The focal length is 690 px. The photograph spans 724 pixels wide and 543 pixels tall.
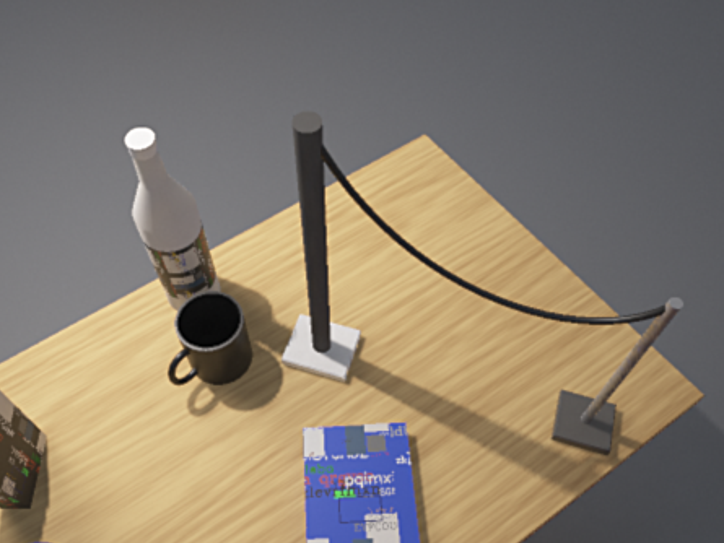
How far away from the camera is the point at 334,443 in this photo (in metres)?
0.83

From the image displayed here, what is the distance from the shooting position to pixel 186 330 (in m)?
0.88

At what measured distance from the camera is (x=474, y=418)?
2.882 ft

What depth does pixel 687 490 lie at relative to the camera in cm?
145.4

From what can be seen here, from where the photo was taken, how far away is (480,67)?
86.28 inches

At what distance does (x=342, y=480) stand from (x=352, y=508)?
3.5 centimetres

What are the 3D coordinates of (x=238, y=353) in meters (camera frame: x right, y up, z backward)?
(-0.156, -0.103, -0.857)

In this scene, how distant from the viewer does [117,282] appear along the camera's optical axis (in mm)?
1721

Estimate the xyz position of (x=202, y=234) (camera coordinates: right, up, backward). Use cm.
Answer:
(-20.0, 4.6, -86.2)

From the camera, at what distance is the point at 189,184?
6.256 feet

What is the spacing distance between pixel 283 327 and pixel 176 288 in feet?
0.51

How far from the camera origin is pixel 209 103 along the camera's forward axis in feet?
6.85

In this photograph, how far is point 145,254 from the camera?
5.810 ft

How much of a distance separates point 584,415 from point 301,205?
1.470ft

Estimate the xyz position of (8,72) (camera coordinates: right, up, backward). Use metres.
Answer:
(-1.105, 0.623, -2.154)
